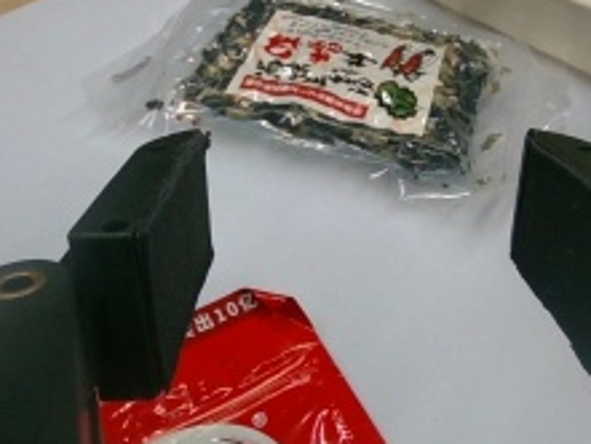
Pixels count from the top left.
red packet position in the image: (276, 413)
